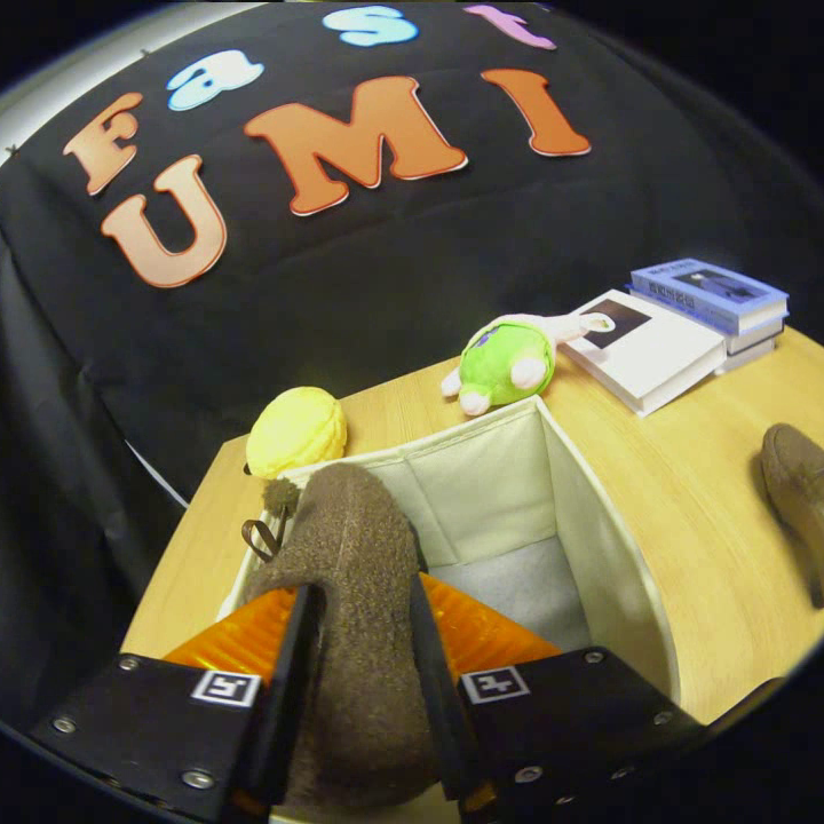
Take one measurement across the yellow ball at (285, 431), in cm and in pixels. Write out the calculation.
Physical size ~ 15.0 cm
Endpoints: (246, 444), (344, 414)
Size in pixels = sqrt((344 - 246)**2 + (444 - 414)**2) = 102 px
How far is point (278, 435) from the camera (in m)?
0.501
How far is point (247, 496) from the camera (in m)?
0.572
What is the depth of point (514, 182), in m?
0.504
